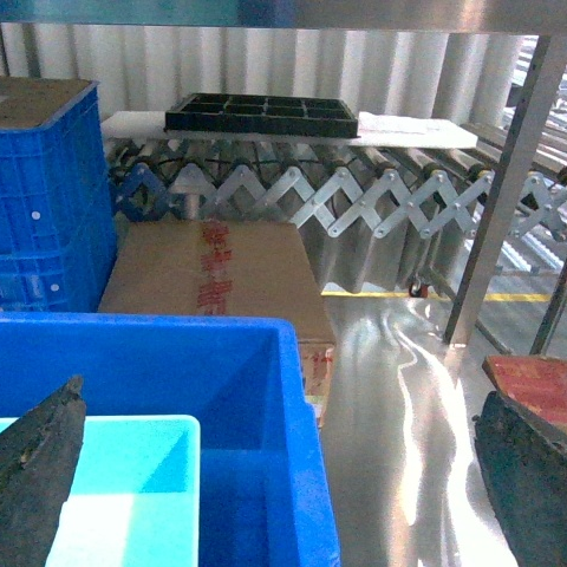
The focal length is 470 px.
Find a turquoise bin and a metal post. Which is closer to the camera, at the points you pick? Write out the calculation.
Turquoise bin: pixel (122, 473), depth ~ 46.0 cm
Metal post: pixel (506, 188), depth ~ 84.9 cm
Comparison: 46.0 < 84.9
Answer: turquoise bin
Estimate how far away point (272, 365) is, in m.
0.45
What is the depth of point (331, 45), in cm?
149.2
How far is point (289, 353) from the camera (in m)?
0.42
